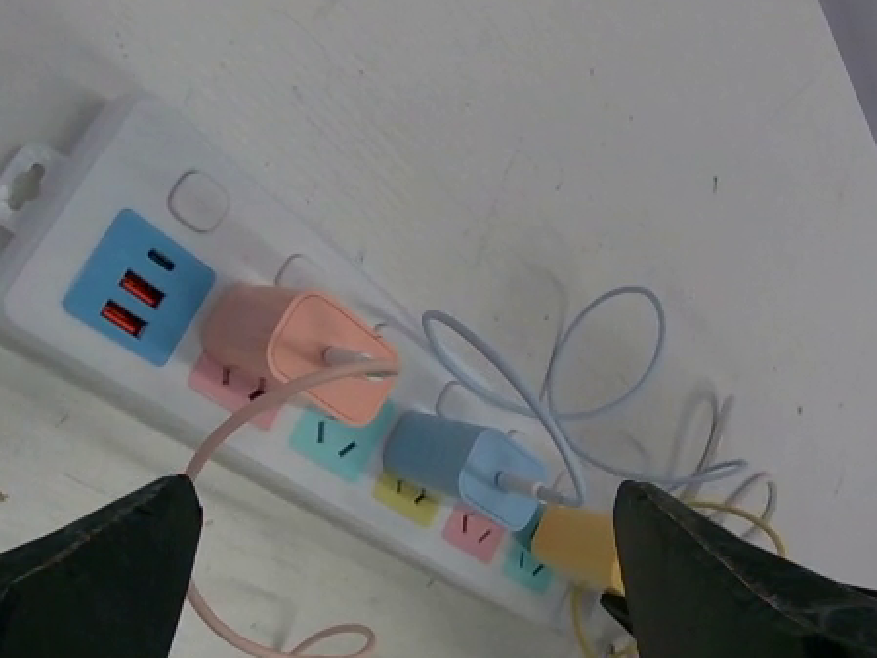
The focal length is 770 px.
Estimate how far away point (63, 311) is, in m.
0.208
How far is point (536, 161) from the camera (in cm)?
35.6
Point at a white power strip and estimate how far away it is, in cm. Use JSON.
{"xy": [147, 200], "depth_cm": 22.1}
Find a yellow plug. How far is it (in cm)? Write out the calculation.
Pixel: (573, 541)
Opposite edges: (574, 581), (587, 509)
Size in pixels = sqrt((587 - 574)^2 + (581 - 509)^2) = 73 px
Actual size: about 3.1 cm
Depth = focal length * actual size / size in pixels = 770 * 3.1 / 73 = 32.7 cm
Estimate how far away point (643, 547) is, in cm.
13.1
